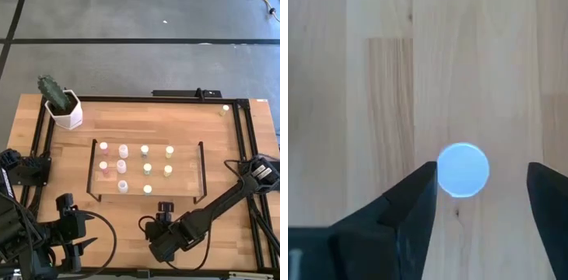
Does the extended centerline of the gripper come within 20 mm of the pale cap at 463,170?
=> yep
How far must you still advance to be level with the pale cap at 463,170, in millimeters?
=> around 17 mm
